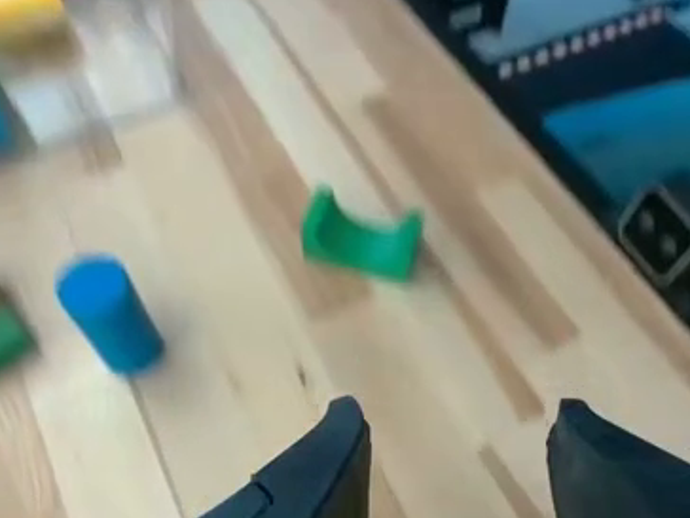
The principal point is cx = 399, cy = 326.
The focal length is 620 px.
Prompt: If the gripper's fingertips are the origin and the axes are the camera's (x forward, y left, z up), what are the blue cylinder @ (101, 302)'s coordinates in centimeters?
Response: (14.4, 13.4, 2.9)

